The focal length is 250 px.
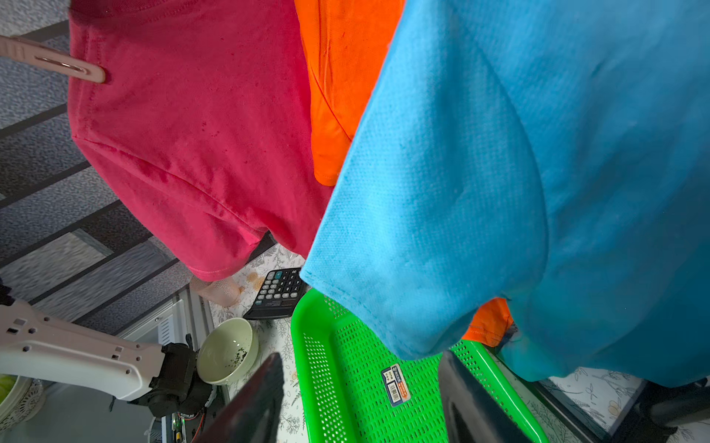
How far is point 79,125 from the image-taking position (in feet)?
0.701

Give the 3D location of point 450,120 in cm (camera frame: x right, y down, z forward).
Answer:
(2.9, -3.1, 8.0)

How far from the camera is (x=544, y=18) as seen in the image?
6.6 cm

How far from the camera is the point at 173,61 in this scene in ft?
0.720

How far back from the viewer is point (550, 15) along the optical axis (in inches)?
2.60

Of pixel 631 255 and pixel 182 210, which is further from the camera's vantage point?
pixel 182 210

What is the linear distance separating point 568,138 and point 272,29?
0.258 m

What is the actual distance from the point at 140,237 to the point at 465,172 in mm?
747

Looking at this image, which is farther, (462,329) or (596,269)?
(462,329)

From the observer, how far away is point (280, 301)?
0.564 m

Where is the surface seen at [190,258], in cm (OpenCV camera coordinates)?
(-20.5, 4.1, 30.3)

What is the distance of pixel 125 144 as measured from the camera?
0.229 metres

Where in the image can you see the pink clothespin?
(54,61)

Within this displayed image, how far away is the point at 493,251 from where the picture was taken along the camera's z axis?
102 mm

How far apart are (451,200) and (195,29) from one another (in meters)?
0.260

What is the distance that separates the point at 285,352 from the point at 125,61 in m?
0.483

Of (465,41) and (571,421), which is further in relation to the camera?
(571,421)

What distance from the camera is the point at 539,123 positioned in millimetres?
80
